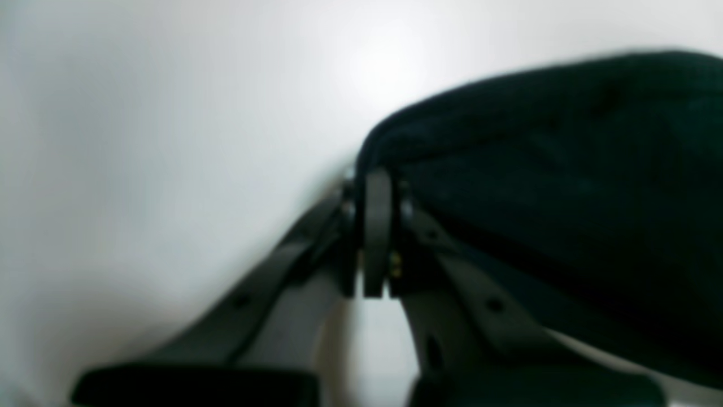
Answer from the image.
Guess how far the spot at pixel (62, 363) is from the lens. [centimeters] 11.8
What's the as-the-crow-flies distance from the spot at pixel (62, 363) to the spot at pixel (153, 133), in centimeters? 9.8
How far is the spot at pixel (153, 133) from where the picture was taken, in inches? 4.9
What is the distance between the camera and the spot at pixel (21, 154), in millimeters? 117
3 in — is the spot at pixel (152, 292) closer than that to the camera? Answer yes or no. No.
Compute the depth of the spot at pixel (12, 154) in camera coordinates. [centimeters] 11.6
